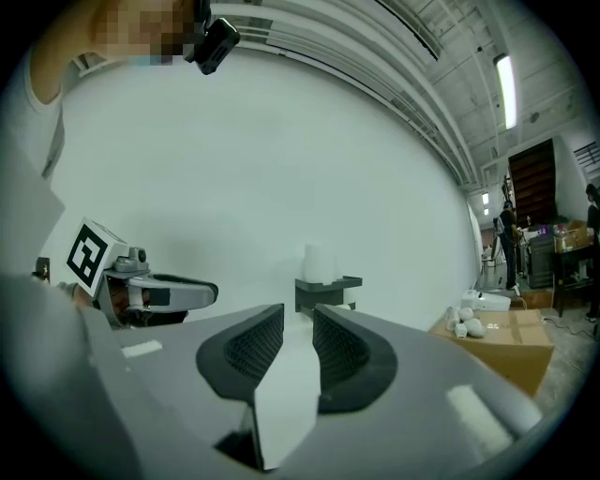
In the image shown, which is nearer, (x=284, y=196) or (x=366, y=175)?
(x=284, y=196)

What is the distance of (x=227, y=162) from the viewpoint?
1.160 feet

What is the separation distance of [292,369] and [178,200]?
55.9 cm

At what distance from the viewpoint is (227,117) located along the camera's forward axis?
363mm

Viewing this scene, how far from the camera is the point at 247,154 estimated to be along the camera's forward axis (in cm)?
37.9

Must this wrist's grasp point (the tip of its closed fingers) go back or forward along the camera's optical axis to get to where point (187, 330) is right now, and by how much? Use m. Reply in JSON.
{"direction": "back", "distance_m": 0.052}

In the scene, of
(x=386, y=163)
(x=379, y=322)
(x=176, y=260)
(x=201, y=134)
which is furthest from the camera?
(x=386, y=163)

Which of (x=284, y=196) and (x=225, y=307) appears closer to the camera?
(x=225, y=307)

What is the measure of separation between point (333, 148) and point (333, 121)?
200 millimetres

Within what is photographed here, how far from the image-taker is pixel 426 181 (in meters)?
0.792

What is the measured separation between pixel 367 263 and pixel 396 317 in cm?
29.4

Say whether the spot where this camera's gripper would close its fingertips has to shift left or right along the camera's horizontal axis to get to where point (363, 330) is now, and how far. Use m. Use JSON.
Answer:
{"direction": "right", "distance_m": 0.041}

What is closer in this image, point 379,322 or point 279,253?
point 379,322

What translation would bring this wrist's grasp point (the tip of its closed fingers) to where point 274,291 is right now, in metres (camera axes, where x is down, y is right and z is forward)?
(0.083, -0.059, 0.240)

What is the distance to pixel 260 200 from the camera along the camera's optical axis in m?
0.375

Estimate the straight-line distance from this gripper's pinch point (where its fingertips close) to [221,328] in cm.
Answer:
5.6

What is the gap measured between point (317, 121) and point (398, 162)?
1.776 ft

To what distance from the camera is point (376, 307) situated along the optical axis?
0.449m

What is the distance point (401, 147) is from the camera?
754 mm

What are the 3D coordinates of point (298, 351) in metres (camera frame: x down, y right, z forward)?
(0.318, -0.004, 0.335)

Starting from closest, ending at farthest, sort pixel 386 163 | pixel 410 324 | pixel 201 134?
pixel 201 134 → pixel 410 324 → pixel 386 163

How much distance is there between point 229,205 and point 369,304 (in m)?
0.540

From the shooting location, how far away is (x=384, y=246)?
0.509m

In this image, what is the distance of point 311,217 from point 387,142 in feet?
2.522

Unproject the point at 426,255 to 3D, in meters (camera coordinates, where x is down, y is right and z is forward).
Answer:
(0.097, 0.686, 0.621)

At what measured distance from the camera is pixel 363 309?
0.426m

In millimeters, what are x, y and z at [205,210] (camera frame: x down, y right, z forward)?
(-69, -239, 317)
